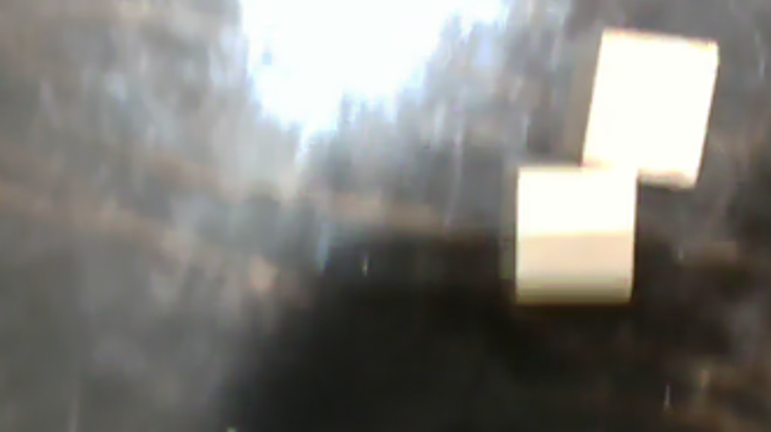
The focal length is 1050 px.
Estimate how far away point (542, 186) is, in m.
0.26
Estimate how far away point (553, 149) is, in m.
0.29
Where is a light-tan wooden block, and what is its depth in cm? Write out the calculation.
Location: (574, 200)
Endpoints: (569, 303), (576, 168)
Span in the image = √((576 - 569)² + (303 - 168)²) = 135 px
True span ≈ 3.4 cm
Depth = focal length · true span / span in the image = 1050 · 3.4 / 135 = 26.4 cm
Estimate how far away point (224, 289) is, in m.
0.29
